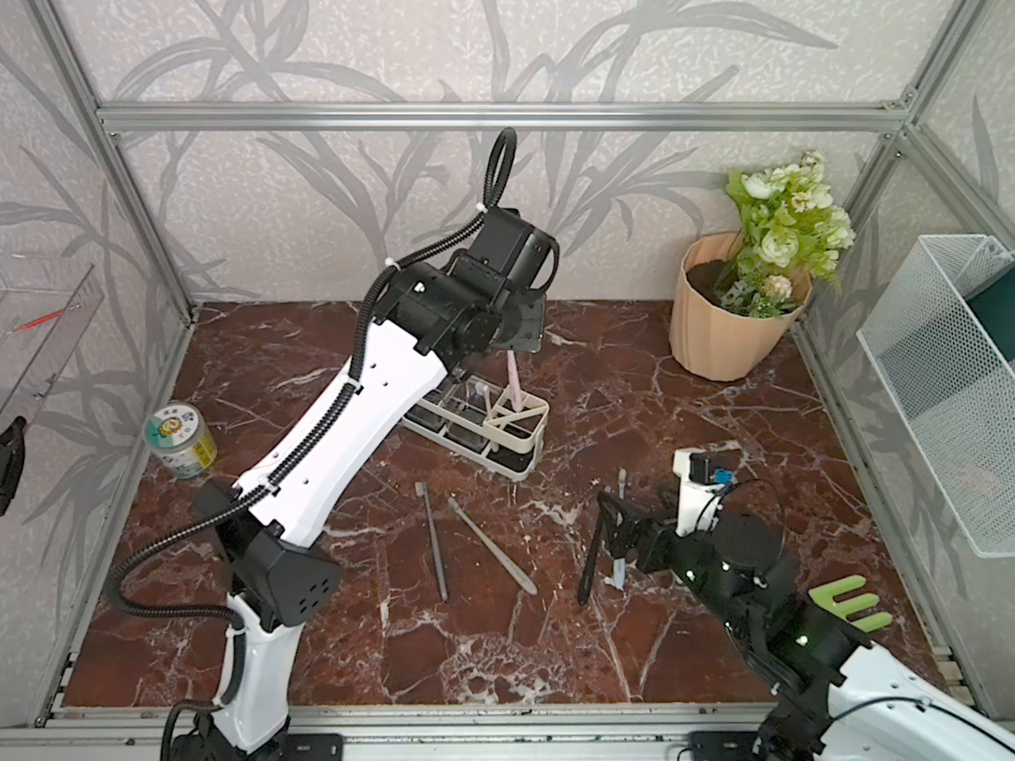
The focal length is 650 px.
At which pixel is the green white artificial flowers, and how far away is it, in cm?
(792, 235), 93.3 cm
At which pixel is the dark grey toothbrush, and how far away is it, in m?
(420, 490), 0.980 m
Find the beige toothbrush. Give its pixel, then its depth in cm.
(520, 574), 89.1 cm
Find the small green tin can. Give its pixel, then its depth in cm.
(176, 434), 95.4 cm
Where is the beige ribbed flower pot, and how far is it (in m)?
(709, 338), 1.025 m
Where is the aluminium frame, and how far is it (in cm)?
(755, 114), 97.6 cm
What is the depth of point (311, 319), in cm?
121.9
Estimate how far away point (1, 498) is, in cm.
53.7
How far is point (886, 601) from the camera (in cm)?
87.8
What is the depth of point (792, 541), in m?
0.937
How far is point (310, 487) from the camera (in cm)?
48.0
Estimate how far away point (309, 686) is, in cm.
81.2
